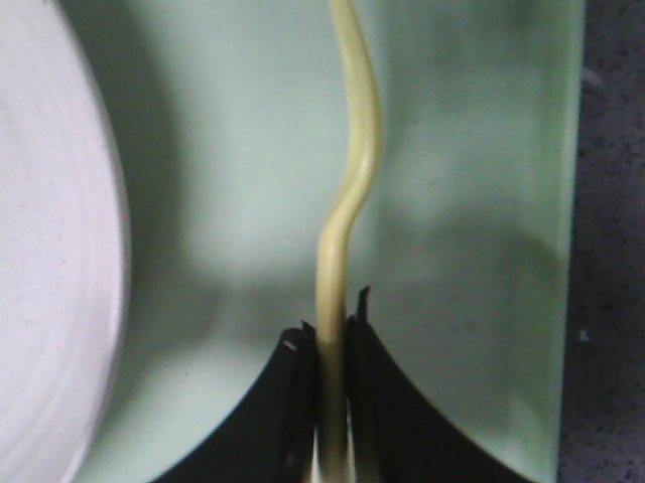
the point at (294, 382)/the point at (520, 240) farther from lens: The point at (520, 240).
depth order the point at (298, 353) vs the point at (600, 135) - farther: The point at (600, 135).
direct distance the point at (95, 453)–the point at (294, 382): 102mm.
